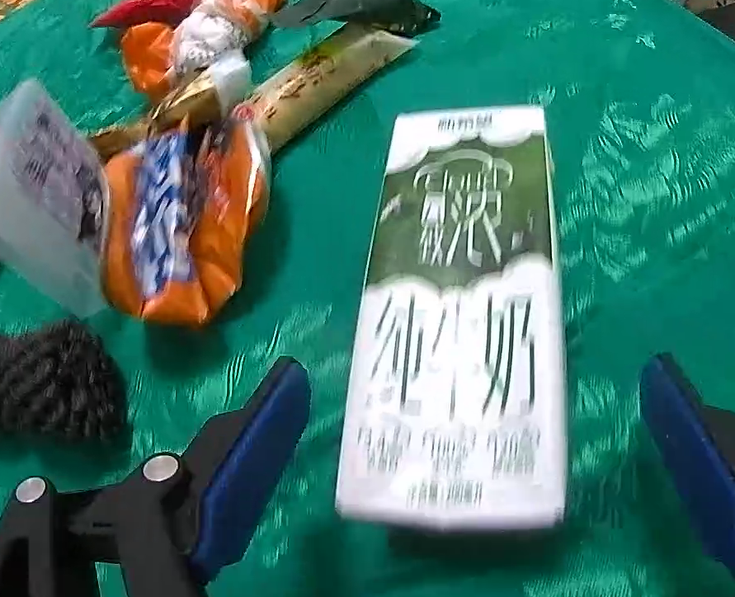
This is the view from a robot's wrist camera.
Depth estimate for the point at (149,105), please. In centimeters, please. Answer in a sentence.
The camera sees the point at (149,105) at a depth of 27.6 centimeters.
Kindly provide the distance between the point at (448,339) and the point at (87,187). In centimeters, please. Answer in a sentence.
The 3D distance between the point at (448,339) and the point at (87,187) comes to 16.7 centimeters.
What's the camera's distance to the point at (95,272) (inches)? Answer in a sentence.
The distance from the camera to the point at (95,272) is 7.4 inches.
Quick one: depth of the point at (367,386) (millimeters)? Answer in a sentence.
The z-distance from the camera to the point at (367,386) is 115 millimeters.
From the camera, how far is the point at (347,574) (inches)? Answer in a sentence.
The camera sees the point at (347,574) at a depth of 5.2 inches.
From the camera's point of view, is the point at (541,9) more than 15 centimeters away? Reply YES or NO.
YES.
